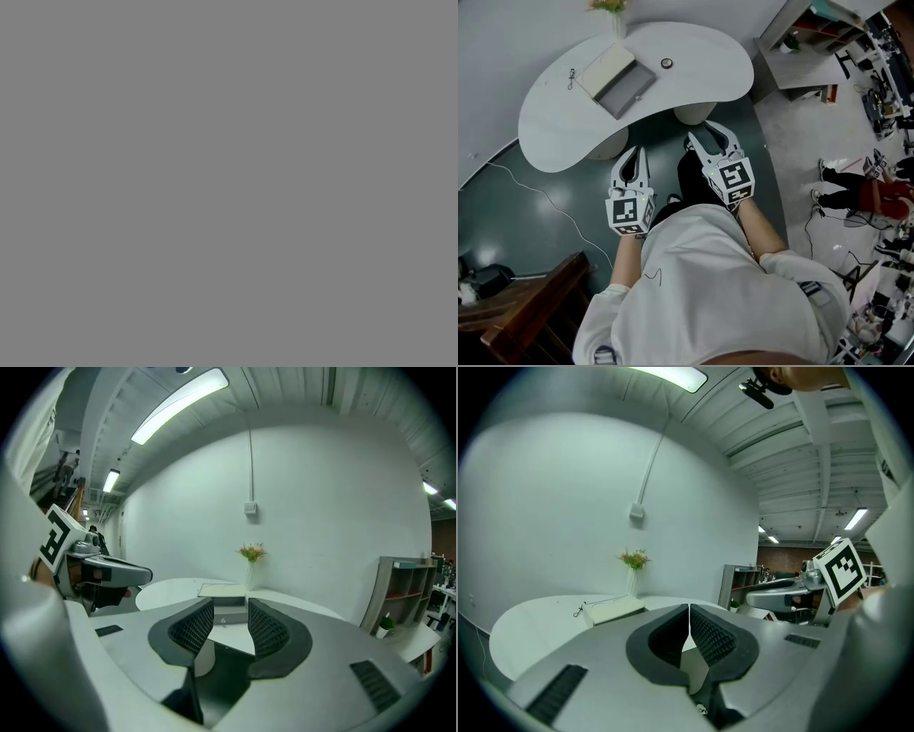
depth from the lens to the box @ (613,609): 37 centimeters
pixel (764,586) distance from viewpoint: 19 centimeters
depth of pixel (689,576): 95 centimeters
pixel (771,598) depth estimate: 14 centimeters
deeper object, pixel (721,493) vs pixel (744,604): pixel (744,604)
